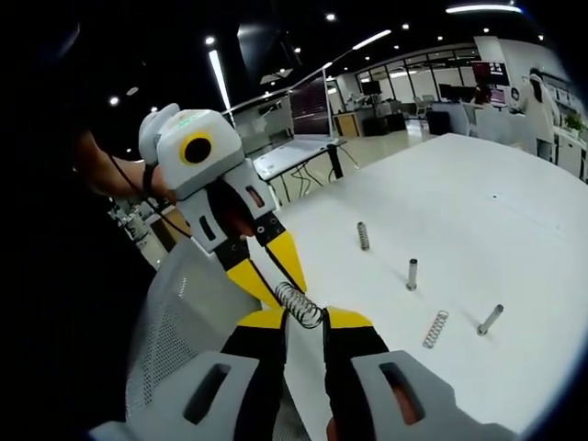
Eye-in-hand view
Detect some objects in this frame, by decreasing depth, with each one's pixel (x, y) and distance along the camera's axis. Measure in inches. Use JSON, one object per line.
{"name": "computer monitor", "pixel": [372, 87], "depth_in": 157.6}
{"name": "office chair", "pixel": [422, 106], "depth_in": 149.2}
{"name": "white desk", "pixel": [301, 149], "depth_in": 24.6}
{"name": "computer monitor", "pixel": [310, 108], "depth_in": 23.5}
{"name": "metal pin", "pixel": [361, 227], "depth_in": 12.8}
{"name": "gray mesh chair", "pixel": [191, 307], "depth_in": 9.9}
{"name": "metal pin", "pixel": [412, 284], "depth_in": 9.4}

